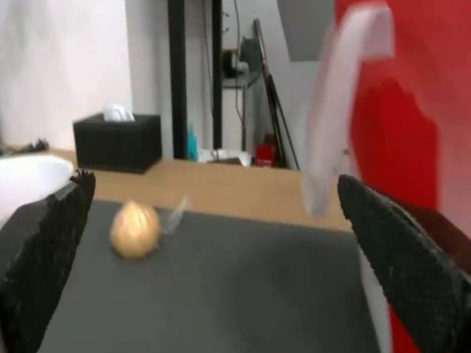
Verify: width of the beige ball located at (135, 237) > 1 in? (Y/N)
Y
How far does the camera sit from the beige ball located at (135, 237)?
43.7 cm from the camera.
